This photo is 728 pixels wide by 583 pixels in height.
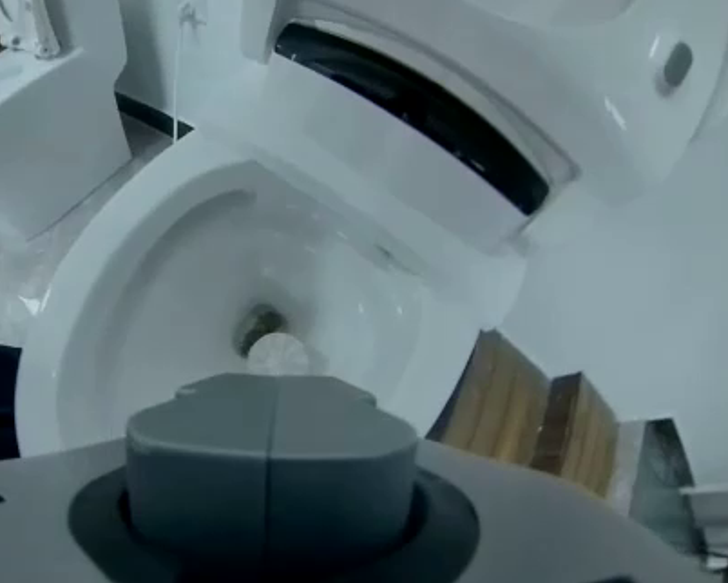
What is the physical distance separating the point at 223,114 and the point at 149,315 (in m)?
0.252

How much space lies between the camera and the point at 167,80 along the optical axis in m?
0.482

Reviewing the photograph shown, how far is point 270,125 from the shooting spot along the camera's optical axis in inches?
9.55

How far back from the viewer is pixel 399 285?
332 millimetres

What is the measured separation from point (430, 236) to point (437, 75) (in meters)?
0.146

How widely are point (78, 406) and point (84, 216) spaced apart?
0.672 m

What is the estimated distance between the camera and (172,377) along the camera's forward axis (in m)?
0.298

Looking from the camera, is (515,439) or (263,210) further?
(515,439)

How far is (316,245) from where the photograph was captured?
382 millimetres

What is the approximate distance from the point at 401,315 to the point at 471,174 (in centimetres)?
16.5

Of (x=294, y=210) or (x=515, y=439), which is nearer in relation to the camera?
(x=294, y=210)

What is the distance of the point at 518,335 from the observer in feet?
2.422

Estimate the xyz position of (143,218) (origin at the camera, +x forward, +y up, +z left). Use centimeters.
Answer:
(19.5, 7.1, 20.0)

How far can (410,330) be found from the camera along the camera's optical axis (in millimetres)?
294

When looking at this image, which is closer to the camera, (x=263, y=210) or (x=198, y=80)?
(x=263, y=210)

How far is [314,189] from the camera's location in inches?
10.26

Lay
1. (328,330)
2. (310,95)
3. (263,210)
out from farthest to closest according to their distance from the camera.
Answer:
(328,330), (263,210), (310,95)

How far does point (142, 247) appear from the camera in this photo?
20.1 centimetres

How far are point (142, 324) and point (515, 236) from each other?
418 mm

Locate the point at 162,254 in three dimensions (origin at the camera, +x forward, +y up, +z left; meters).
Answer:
(0.255, 0.044, 0.228)

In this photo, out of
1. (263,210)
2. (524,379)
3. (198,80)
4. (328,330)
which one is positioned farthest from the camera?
(524,379)

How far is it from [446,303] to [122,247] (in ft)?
1.060

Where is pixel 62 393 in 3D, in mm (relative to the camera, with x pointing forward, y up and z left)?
(125, -88, 231)
